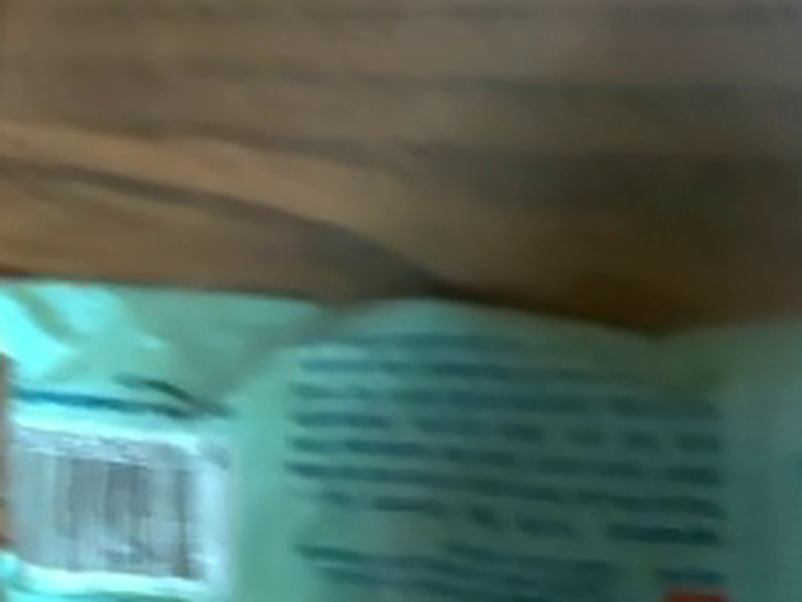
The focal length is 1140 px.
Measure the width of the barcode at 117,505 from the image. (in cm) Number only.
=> 1.7
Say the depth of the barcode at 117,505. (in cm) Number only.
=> 13.2
